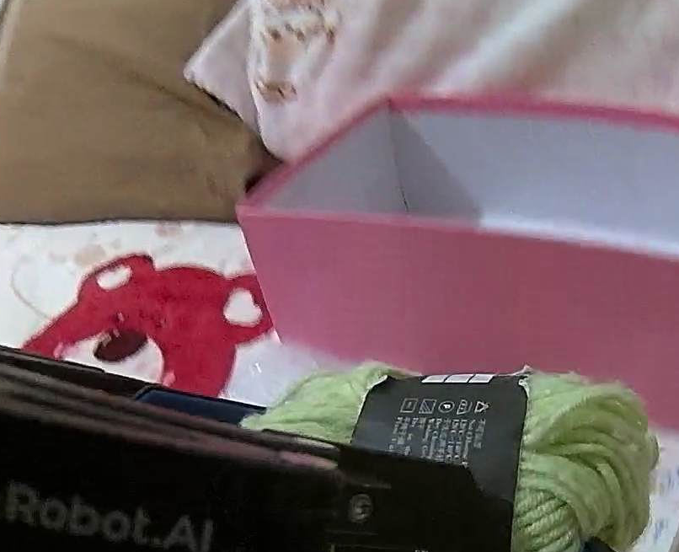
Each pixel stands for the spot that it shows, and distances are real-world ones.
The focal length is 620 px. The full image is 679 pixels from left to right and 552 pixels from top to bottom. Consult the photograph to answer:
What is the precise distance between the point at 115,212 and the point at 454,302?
47.1 centimetres

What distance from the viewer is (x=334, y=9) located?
0.522 m

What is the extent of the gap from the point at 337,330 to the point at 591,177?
0.229 metres

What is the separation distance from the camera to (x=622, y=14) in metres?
0.420

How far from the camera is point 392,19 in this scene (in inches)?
19.74

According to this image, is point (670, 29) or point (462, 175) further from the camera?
point (462, 175)

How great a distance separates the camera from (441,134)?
0.501 meters

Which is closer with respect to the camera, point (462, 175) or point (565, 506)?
point (565, 506)

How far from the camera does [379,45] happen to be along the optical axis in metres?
0.511

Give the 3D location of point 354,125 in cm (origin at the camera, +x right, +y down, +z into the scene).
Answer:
(0.9, -11.5, 47.4)

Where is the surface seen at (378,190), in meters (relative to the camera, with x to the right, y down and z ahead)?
(0.031, -0.071, 0.515)

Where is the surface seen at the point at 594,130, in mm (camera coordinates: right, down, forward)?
(181, -114, 432)

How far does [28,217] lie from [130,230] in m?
0.218

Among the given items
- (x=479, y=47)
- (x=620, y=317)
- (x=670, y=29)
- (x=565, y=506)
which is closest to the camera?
(x=565, y=506)

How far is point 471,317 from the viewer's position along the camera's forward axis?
328 mm

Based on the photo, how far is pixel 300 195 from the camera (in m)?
0.424

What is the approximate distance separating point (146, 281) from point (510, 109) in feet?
1.115

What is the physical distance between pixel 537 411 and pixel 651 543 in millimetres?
165

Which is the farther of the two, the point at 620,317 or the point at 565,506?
the point at 620,317

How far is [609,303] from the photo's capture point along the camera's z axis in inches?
10.96

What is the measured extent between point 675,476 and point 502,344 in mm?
115

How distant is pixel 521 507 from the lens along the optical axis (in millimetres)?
108

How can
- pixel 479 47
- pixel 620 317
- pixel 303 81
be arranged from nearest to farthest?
pixel 620 317 → pixel 479 47 → pixel 303 81
